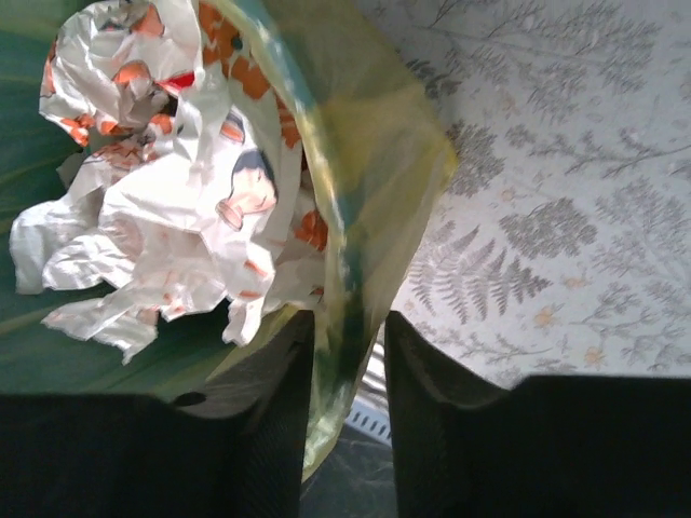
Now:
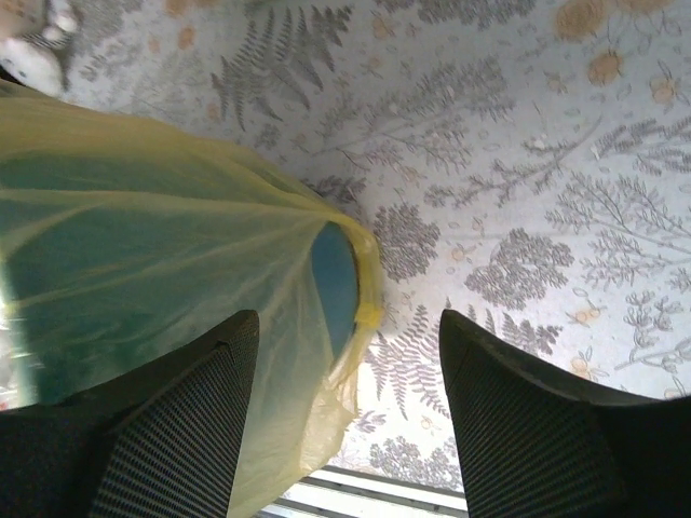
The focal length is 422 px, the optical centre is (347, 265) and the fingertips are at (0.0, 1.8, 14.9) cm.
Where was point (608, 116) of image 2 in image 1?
out of view
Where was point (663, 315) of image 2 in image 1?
[625, 304]
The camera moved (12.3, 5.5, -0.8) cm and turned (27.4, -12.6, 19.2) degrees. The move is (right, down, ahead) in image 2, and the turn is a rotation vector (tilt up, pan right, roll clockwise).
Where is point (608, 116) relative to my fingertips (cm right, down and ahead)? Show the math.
Same point in image 1: out of view, so can't triangulate
Depth: about 27.3 cm
Right of the camera: about 17.2 cm
Down from the camera: about -9.8 cm
Offset = (right, down, depth) - fingertips = (17.2, -9.8, 27.3) - (0.0, 1.8, 14.9) = (17.2, -11.6, 12.4) cm
Between the fingers? no
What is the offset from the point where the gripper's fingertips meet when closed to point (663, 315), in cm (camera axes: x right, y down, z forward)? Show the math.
Same point in image 1: (625, 304)
Lens distortion: small
With the camera's turn undone = (625, 304) rotated by (-27.4, 12.6, -19.2) degrees = (871, 408)
Shift in x = 871 - 663 = 208 px
Pixels from centre = 871 - 347 = 524 px
Depth = (focal length * move right - pixels from centre * move ahead) / shift = (422 * 12.3 - 524 * (-0.8)) / 208 = (5190.6 - (-419.2)) / 208 = 5609.8 / 208 = 27.0 cm
Right of the camera: about 20.6 cm
Down from the camera: about 3.3 cm
Offset = (right, down, depth) - fingertips = (20.6, 3.3, 27.0) - (0.0, 1.8, 14.9) = (20.6, 1.5, 12.1) cm
Between the fingers? no
